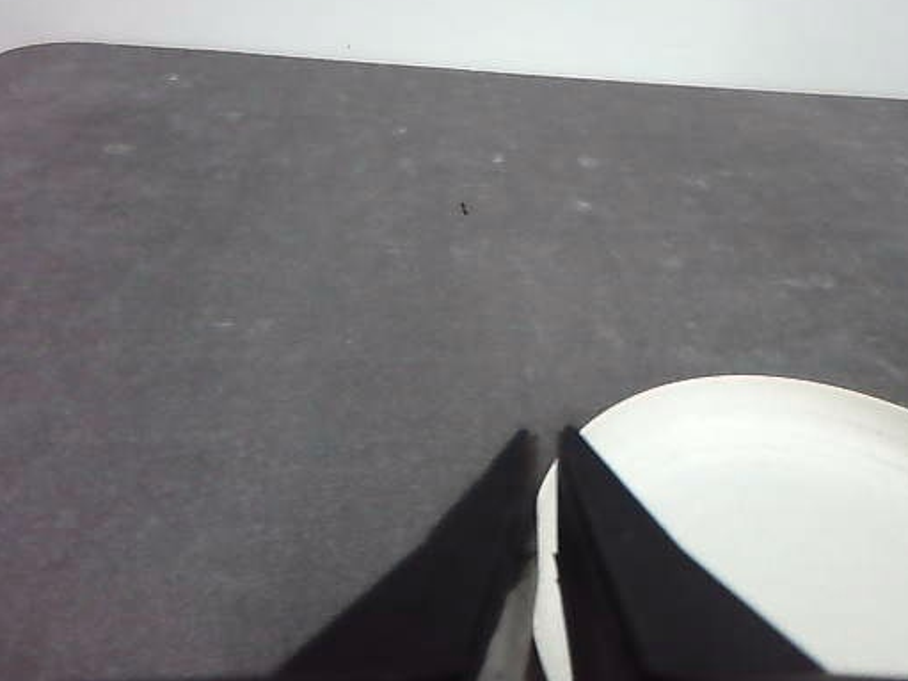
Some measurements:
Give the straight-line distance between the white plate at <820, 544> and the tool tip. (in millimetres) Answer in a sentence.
From the fingertips, the distance to the white plate at <820, 544> comes to 206 mm.
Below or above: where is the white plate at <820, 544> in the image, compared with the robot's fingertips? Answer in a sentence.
In the image, the white plate at <820, 544> is below the robot's fingertips.
